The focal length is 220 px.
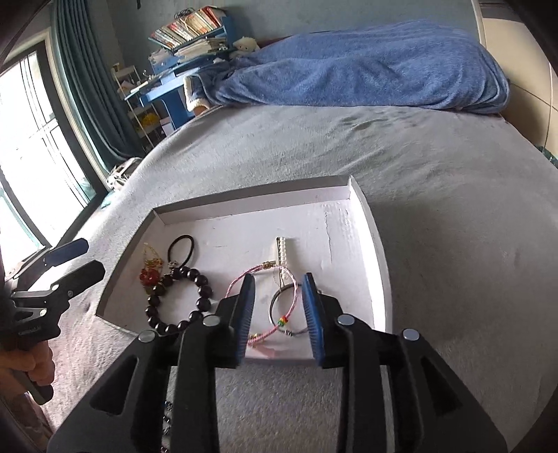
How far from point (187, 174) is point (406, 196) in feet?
1.386

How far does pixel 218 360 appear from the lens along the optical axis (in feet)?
0.208

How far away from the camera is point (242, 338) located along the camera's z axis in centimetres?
7.6

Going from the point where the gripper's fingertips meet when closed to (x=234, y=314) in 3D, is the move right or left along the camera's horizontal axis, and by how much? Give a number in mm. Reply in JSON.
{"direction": "left", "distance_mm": 19}

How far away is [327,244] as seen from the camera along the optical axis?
21.3cm

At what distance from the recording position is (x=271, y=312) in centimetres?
17.6

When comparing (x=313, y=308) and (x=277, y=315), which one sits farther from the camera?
(x=277, y=315)

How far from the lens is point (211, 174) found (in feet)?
1.327

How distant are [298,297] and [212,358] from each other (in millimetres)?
126

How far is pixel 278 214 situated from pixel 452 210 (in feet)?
0.750

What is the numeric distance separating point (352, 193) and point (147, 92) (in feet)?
5.684

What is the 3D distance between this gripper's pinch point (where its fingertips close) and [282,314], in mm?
57

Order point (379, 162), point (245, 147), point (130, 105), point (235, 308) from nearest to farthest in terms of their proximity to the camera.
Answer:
point (235, 308), point (379, 162), point (245, 147), point (130, 105)

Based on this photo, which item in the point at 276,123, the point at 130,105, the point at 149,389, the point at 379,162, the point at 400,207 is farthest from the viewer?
the point at 130,105

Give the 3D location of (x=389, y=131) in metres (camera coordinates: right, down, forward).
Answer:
(0.247, -0.214, 0.389)

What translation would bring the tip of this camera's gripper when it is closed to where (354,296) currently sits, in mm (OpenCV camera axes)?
(65, 21, 39)

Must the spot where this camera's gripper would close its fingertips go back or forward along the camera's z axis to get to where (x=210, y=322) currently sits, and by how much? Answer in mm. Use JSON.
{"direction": "back", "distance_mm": 54}

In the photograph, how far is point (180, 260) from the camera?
0.823 ft

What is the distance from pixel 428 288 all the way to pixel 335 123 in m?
0.432

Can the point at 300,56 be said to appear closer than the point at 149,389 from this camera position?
No

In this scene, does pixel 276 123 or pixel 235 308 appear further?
pixel 276 123

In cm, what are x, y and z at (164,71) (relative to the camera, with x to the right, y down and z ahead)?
(-81.5, -114.7, 109.5)

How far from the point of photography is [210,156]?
0.477 metres

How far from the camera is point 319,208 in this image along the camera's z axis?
0.252 metres

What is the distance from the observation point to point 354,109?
55.3 cm

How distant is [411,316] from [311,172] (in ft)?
0.834

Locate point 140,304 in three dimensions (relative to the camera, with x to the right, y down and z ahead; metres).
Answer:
(-0.164, 0.091, 0.211)
